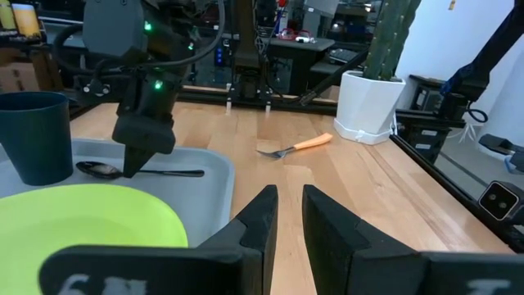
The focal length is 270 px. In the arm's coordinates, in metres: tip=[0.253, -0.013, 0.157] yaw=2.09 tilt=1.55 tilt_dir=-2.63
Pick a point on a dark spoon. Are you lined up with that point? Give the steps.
Dark spoon: at (107, 170)
Where the gripper would land if lowered straight down: below the picture
Offset right in the picture ≈ -0.228 m
Offset up in the picture ≈ 0.258 m
Picture right, in the arm's axes = (cos(yaw), sin(yaw)) = (cos(2.09), sin(2.09)) = (-0.496, 0.868)
Picture up, in the arm's axes = (-sin(yaw), cos(yaw)) = (-0.868, -0.496)
Move = offset right · picture right + offset up · picture up = -0.228 · (-0.496, 0.868) + 0.258 · (-0.868, -0.496) = (-0.111, -0.326) m
New position = tip + move = (0.253, -0.013) + (-0.111, -0.326) = (0.142, -0.339) m
Length of the move = √((-0.111)² + (-0.326)²) = 0.344 m
Lined up (within 0.02 m)? 0.344 ≥ 0.02, so no
